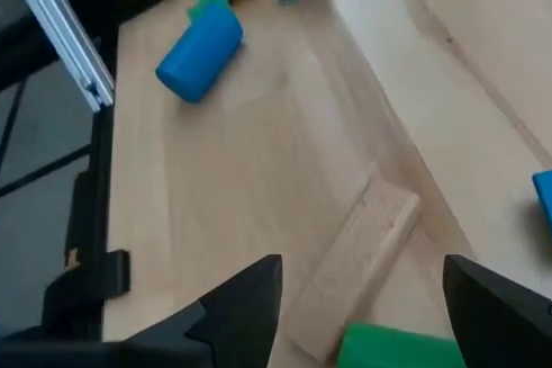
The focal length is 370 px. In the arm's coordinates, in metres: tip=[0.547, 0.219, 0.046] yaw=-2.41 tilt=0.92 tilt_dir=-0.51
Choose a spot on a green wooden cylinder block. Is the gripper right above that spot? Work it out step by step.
Green wooden cylinder block: at (399, 362)
Where the gripper would land: (399, 298)
Offset right in the picture ≈ 0.003 m
Offset up in the picture ≈ -0.025 m
Picture right, in the arm's axes = (cos(yaw), sin(yaw)) = (cos(-2.41), sin(-2.41)) = (-0.744, -0.668)
Picture up, in the arm's axes = (-sin(yaw), cos(yaw)) = (0.668, -0.744)
Move = offset right * picture right + offset up * picture up = 0.003 * (-0.744, -0.668) + (-0.025) * (0.668, -0.744) = (-0.019, 0.017) m
Target = tip + move = (0.547, 0.219) + (-0.019, 0.017) = (0.528, 0.236) m
Length of the move = sqrt((-0.019)^2 + 0.017^2) = 0.025 m
Lined up (within 0.02 m)? 0.025 >= 0.02, so no
